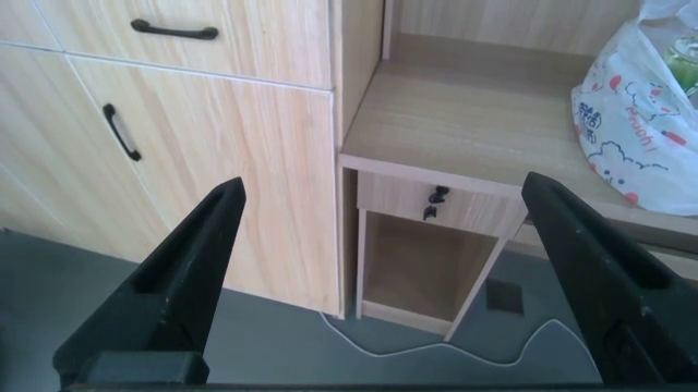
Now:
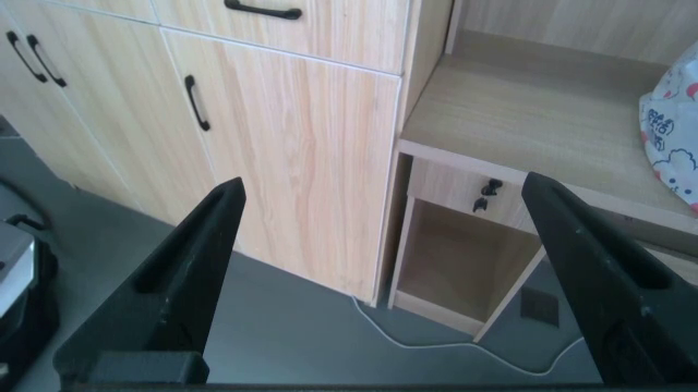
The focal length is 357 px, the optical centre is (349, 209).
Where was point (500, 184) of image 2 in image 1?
[446, 191]
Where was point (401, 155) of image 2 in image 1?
[345, 169]
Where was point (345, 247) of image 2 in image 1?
[303, 265]
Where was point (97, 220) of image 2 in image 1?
[34, 262]
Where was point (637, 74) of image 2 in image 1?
[567, 66]
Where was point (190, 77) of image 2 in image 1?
[109, 106]
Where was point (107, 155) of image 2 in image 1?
[34, 193]
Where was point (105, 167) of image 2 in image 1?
[34, 206]
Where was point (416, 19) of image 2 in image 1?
[338, 31]
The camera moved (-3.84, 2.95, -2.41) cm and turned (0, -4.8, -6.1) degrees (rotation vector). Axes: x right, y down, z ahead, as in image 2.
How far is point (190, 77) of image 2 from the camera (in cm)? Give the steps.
Same point in image 1: (109, 106)
Lens distortion: small
Corrected for the turn = (109, 106) rotated by (0, 4.8, 6.1) degrees = (162, 89)
Disparity in x = 162 - 190 = -28 px
Pixels from centre = 162 - 349 = -187 px
Depth = (focal length × move right - pixels from centre × move ahead) / disparity = (357 × (-3.84) - (-187) × (-2.41)) / (-28) = (-1370.88 - 450.67) / (-28) = -1821.55 / (-28) = 65.1 cm
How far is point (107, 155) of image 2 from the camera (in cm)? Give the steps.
Same point in image 1: (34, 193)
Lens distortion: small
Corrected for the turn = (34, 193) rotated by (0, 4.8, 6.1) degrees = (87, 164)
Disparity in x = 87 - 107 = -20 px
Pixels from centre = 87 - 349 = -262 px
Depth = (focal length × move right - pixels from centre × move ahead) / disparity = (357 × (-3.84) - (-262) × (-2.41)) / (-20) = (-1370.88 - 631.42) / (-20) = -2002.3 / (-20) = 100.1 cm
